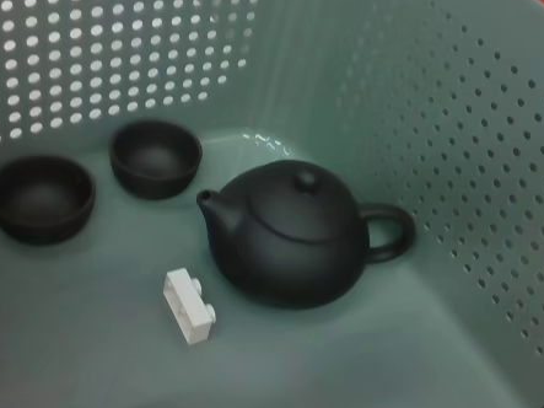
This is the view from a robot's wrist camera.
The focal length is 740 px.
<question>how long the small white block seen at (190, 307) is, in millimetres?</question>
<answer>Approx. 37 mm.</answer>
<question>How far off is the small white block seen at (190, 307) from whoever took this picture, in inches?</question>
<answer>Approx. 13.7 in.</answer>
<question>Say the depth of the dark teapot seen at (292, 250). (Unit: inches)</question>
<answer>Approx. 14.1 in.</answer>
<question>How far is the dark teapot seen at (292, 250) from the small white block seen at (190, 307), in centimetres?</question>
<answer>Approx. 5.5 cm.</answer>
